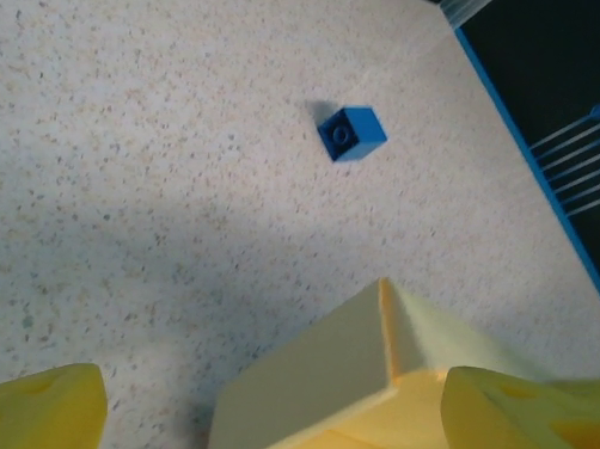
Does the extended centerline of the gripper come within 40 mm of the blue cube located at x=353, y=133? -> nope
tcp to the blue cube located at x=353, y=133 along the approach axis, how far
Report lengths in mm. -> 279 mm
